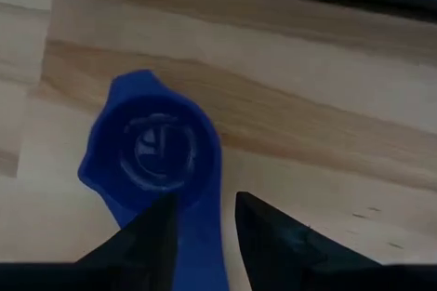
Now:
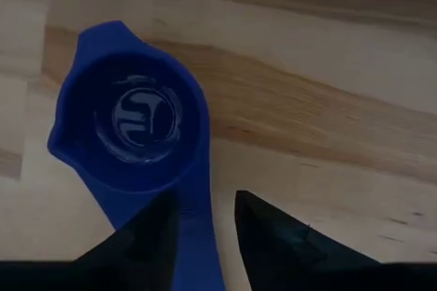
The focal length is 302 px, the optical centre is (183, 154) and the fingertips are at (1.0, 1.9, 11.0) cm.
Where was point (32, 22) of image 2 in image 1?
[33, 37]
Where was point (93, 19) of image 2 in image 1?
[89, 36]
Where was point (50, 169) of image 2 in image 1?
[48, 169]
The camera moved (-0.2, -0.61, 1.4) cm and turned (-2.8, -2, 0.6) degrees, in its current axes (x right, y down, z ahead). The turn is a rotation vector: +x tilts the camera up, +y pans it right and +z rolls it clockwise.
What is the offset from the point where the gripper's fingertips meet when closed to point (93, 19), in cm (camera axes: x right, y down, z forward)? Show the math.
Match in image 1: (89, 36)
Lens distortion: small
With the camera's turn undone = (89, 36) rotated by (2.8, 2, -0.6) degrees = (97, 21)
Disparity in x = 97 − 93 = 4 px, too small to triangulate
Depth by eye ≈ 12.1 cm
Right of the camera = (x − centre x) × depth ÷ focal length = (93 − 183) × 12.1 ÷ 302 = -3.6 cm
Down from the camera = (y − centre y) × depth ÷ focal length = (19 − 154) × 12.1 ÷ 302 = -5.4 cm
From the fingertips = (right, down, depth) − fingertips = (-3.6, -5.4, 12.1) − (1.0, 1.9, 11.0) = (-4.6, -7.3, 1.1) cm
Between the fingers? no
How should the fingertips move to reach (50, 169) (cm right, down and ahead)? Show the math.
Match in image 1: (48, 169)
Lens distortion: small
With the camera's turn undone = (48, 169) rotated by (2.8, 2, -0.6) degrees = (61, 155)
Disparity in y = 155 − 169 = -14 px
Pixels from centre = 155 − 154 = 1 px
Depth = (focal length × move down − pixels from centre × move ahead) ÷ disparity = (302 × (-0.61) − 1 × 1.4) ÷ (-14) = (-184.22 − 1.4) ÷ (-14) = -185.62 ÷ (-14) = 13.3 cm
Right of the camera = (x − centre x) × depth ÷ focal length = (50 − 183) × 13.3 ÷ 302 = -5.9 cm
Down from the camera = (y − centre y) × depth ÷ focal length = (169 − 154) × 13.3 ÷ 302 = 0.7 cm
From the fingertips = (right, down, depth) − fingertips = (-5.9, 0.7, 13.3) − (1.0, 1.9, 11.0) = (-6.9, -1.2, 2.3) cm
Between the fingers? no
